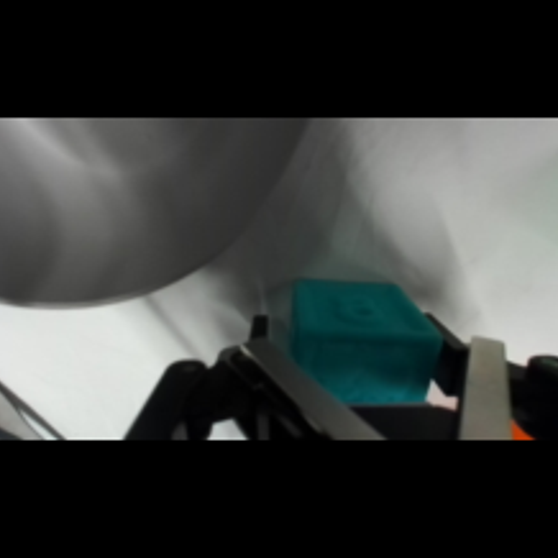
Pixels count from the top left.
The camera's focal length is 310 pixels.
The real-world distance between the spot at pixel (x=37, y=385) and the blue cube located at (x=362, y=341) is approximately twenty centimetres.
distance from the spot at pixel (x=346, y=188) to the spot at pixel (x=177, y=236) is roughly eight centimetres
The camera is separated from the blue cube located at (x=362, y=341) by twelve centimetres.
The range from the camera to the spot at pixel (x=293, y=395) is eight centimetres.
The distance from the camera to the spot at pixel (x=218, y=275) is seventeen centimetres.
The spot at pixel (x=200, y=275) is at a depth of seventeen centimetres.
